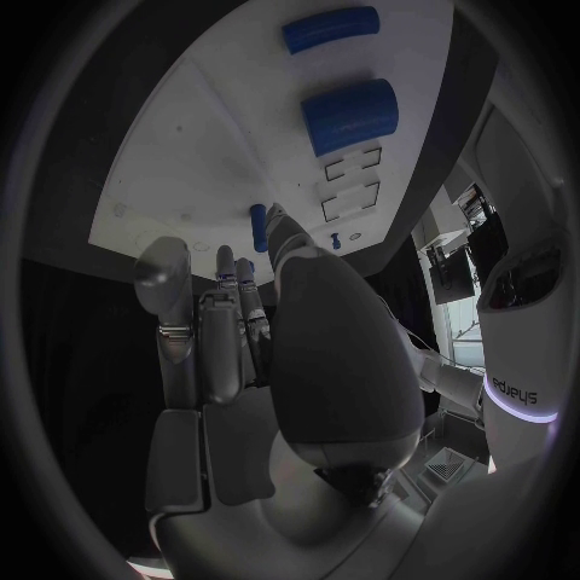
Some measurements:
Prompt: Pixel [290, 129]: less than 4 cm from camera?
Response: no

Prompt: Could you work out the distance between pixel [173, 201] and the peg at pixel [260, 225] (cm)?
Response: 8.2 cm

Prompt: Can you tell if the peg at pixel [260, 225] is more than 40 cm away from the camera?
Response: no

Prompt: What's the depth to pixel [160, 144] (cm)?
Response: 6.8 cm

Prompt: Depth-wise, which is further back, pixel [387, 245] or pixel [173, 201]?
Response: pixel [387, 245]

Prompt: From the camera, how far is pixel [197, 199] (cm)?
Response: 12.2 cm

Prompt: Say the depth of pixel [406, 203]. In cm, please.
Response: 21.8 cm

